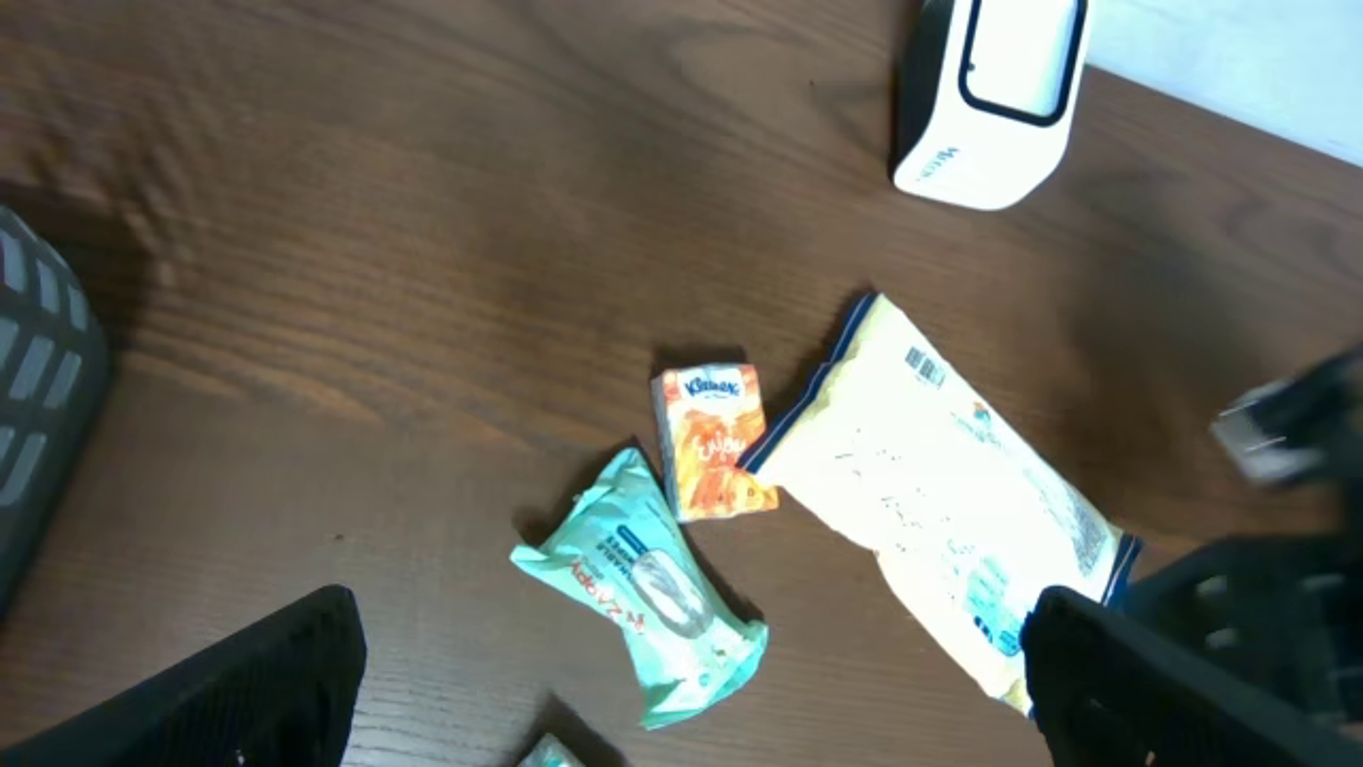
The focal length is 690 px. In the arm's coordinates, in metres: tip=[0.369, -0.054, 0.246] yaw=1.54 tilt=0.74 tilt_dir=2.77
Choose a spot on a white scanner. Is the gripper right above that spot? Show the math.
White scanner: at (991, 64)
Where the gripper would land: (536, 572)
Offset right in the image ≈ 0.228 m
Offset up in the image ≈ 0.273 m
Image right, in the arm's axes = (cos(yaw), sin(yaw)) = (cos(1.54), sin(1.54)) = (0.031, 1.000)
Image up, in the arm's axes = (-sin(yaw), cos(yaw)) = (-1.000, 0.031)
Move = offset right × image right + offset up × image up = 0.228 × (0.031, 1.000) + 0.273 × (-1.000, 0.031) = (-0.266, 0.236) m
Goal = tip + move = (0.369, -0.054) + (-0.266, 0.236) = (0.103, 0.182) m
Length of the move = √((-0.266)² + 0.236²) = 0.356 m
Lined up (within 0.02 m)? 0.356 ≥ 0.02, so no
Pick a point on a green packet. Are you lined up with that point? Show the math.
Green packet: at (612, 557)
Where the gripper would land: (536, 572)
Offset right in the image ≈ 0.033 m
Offset up in the image ≈ 0.007 m
Image right, in the arm's axes = (cos(yaw), sin(yaw)) = (cos(1.54), sin(1.54)) = (0.031, 1.000)
Image up, in the arm's axes = (-sin(yaw), cos(yaw)) = (-1.000, 0.031)
Move = offset right × image right + offset up × image up = 0.033 × (0.031, 1.000) + 0.007 × (-1.000, 0.031) = (-0.006, 0.033) m
Goal = tip + move = (0.369, -0.054) + (-0.006, 0.033) = (0.363, -0.021) m
Length of the move = √((-0.006)² + 0.033²) = 0.034 m
Lined up (within 0.02 m)? 0.034 ≥ 0.02, so no
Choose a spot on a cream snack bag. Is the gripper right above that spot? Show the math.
Cream snack bag: at (891, 450)
Where the gripper would land: (536, 572)
Offset right in the image ≈ 0.178 m
Offset up in the image ≈ 0.062 m
Image right, in the arm's axes = (cos(yaw), sin(yaw)) = (cos(1.54), sin(1.54)) = (0.031, 1.000)
Image up, in the arm's axes = (-sin(yaw), cos(yaw)) = (-1.000, 0.031)
Move = offset right × image right + offset up × image up = 0.178 × (0.031, 1.000) + 0.062 × (-1.000, 0.031) = (-0.056, 0.180) m
Goal = tip + move = (0.369, -0.054) + (-0.056, 0.180) = (0.313, 0.126) m
Length of the move = √((-0.056)² + 0.180²) = 0.189 m
Lined up (within 0.02 m)? 0.189 ≥ 0.02, so no
